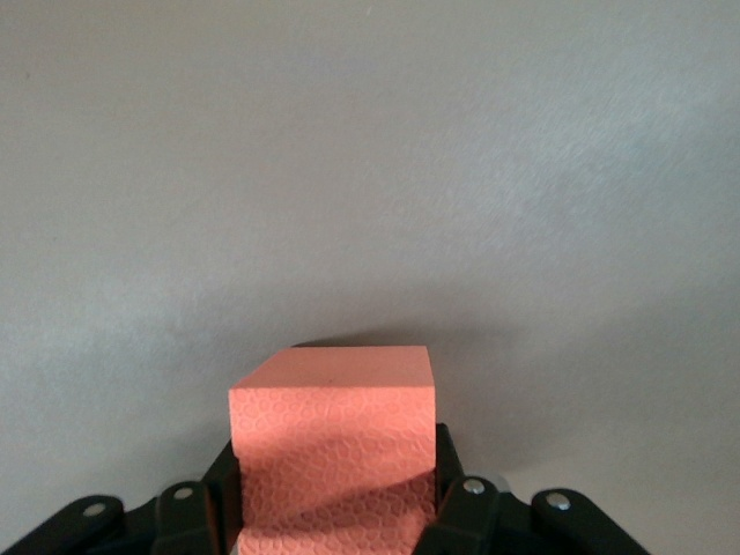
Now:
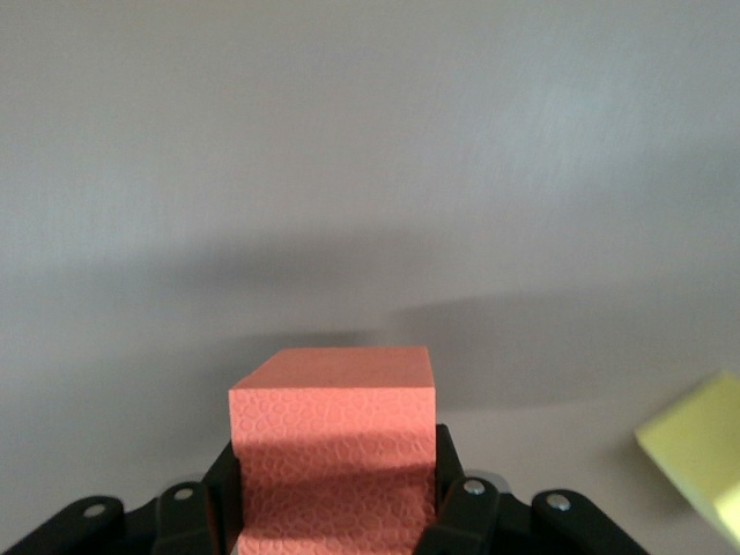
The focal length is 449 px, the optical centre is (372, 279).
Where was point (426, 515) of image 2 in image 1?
moved
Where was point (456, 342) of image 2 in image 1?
[590, 451]
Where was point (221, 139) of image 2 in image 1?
[237, 232]
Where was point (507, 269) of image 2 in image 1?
[642, 341]
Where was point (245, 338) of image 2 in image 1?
hidden
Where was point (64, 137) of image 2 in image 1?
[48, 262]
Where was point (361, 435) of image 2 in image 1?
moved
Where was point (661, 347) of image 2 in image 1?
out of view
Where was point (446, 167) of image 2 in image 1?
[534, 219]
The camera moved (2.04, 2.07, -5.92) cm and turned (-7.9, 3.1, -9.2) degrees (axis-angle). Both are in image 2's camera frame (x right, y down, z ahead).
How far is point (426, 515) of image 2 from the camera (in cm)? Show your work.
In image 1: it moved, so can't triangulate
Depth by eye ≈ 12.3 cm
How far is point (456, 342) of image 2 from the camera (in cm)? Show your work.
In image 1: (590, 451)
Lens distortion: small
Without the rotation = (590, 451) rotated by (7.9, -3.1, 9.2) degrees = (529, 408)
Disparity in x = 529 − 456 = 73 px
Pixels from centre = 529 − 372 = 157 px
Depth = (focal length × move right − pixels from centre × move ahead) / disparity = (449 × 2.04 − 157 × (-5.92)) / 73 = (915.96 − (-929.44)) / 73 = 1845.4 / 73 = 25.3 cm
